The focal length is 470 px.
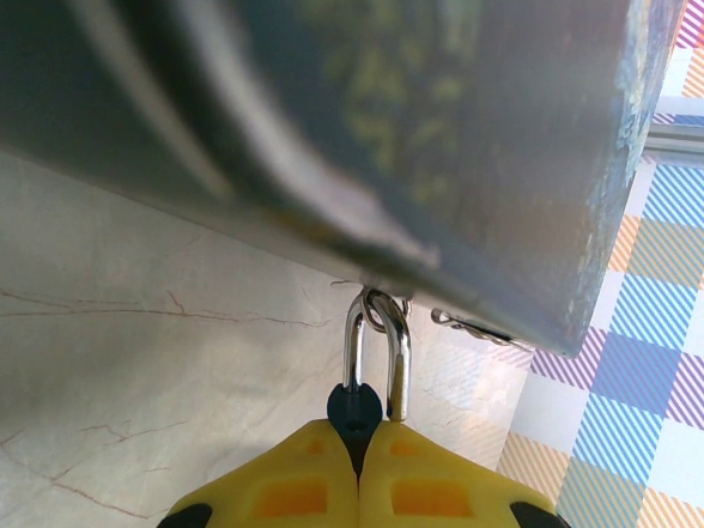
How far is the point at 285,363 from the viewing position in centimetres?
14.3

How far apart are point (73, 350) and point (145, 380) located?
0.062ft

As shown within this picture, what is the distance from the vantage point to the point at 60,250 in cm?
7.9

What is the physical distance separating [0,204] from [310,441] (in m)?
0.061

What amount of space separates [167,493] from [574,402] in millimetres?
638

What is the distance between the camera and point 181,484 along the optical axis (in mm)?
117

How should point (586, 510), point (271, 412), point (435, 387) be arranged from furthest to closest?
point (586, 510) → point (435, 387) → point (271, 412)

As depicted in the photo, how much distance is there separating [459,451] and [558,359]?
0.350 meters

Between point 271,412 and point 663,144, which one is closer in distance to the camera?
point 271,412

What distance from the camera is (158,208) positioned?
0.091 metres

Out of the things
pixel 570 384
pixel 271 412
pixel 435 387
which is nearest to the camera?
pixel 271 412

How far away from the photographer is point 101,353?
0.296 ft

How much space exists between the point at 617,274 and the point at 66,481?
0.724 metres

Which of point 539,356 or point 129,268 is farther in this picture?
point 539,356

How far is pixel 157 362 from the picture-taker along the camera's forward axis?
0.102 m

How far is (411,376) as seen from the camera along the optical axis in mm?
242

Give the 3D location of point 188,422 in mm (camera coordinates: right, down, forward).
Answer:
(-40, 39, 114)

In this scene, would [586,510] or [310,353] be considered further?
[586,510]

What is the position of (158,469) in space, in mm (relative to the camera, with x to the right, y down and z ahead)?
(-46, 49, 110)

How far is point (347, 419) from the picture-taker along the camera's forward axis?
87 millimetres

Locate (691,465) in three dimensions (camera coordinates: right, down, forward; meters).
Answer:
(0.412, 0.244, 0.556)

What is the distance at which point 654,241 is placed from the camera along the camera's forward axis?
663 millimetres
